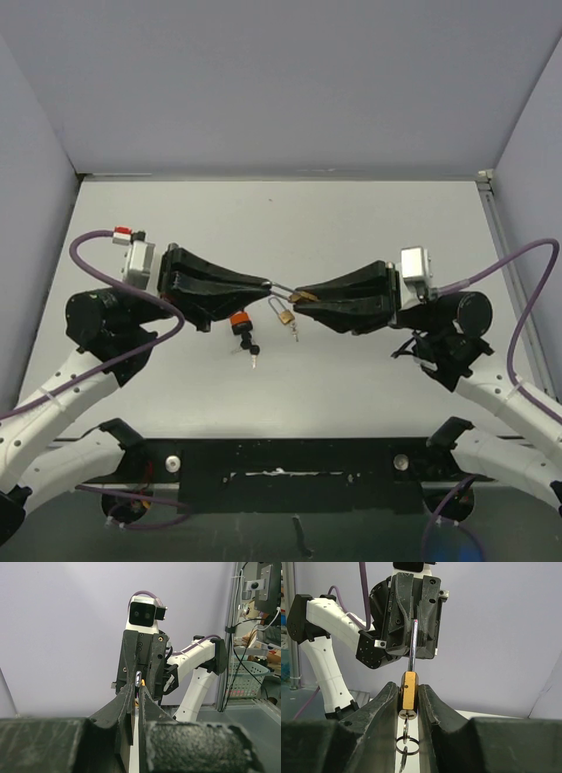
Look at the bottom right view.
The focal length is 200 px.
Tell me if the small brass padlock near (x=409, y=689) is nearer to the camera than 10 cm.
No.
The spot at (x=549, y=648) closer than 100 cm to the lens?
Yes.
Range to the spot at (x=331, y=649)?
Its depth is about 51.0 cm.
